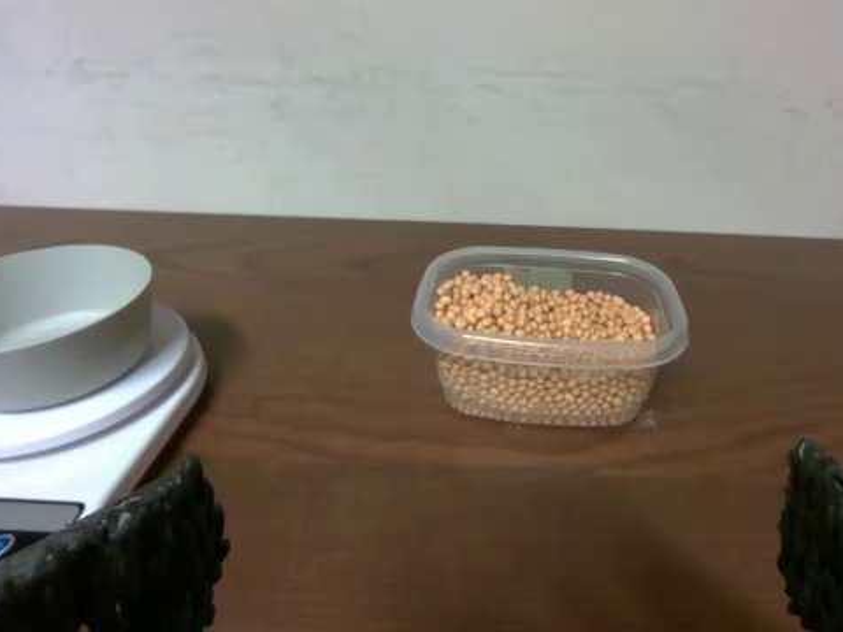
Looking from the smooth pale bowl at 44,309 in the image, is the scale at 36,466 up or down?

Down

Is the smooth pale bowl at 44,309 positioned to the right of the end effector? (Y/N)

N

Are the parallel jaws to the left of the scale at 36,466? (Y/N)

N

